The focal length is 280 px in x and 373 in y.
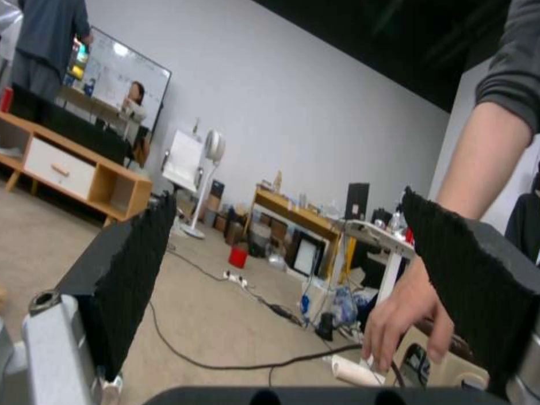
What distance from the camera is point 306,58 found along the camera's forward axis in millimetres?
5225

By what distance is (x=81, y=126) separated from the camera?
219.1cm

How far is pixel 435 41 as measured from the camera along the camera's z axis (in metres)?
5.055

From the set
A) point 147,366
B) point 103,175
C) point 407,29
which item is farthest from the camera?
point 407,29

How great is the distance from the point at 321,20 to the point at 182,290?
191.98 inches

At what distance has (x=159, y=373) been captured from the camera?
1013 millimetres

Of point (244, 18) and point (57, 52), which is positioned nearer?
point (57, 52)

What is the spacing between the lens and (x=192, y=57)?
4.998 meters

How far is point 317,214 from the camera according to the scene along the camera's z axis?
4320 millimetres

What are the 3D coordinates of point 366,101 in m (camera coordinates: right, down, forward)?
(1.828, -1.440, 5.319)

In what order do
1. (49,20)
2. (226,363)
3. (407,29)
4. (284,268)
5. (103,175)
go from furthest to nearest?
(407,29) > (284,268) > (49,20) > (103,175) > (226,363)

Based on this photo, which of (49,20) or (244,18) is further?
(244,18)

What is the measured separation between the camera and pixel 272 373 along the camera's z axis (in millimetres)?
1381

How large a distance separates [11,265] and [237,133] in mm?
4042

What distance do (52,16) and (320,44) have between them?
4.136 metres

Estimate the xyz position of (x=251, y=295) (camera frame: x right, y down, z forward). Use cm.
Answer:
(-15.6, 58.6, 234.2)

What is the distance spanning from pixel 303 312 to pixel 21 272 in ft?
6.135

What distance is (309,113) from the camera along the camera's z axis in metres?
5.186

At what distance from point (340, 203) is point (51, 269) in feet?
14.855

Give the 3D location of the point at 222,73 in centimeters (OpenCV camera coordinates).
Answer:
(-84.4, -173.9, 504.5)

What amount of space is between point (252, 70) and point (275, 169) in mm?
1427

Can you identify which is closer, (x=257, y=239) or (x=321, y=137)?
(x=257, y=239)

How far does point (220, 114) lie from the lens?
5016 mm
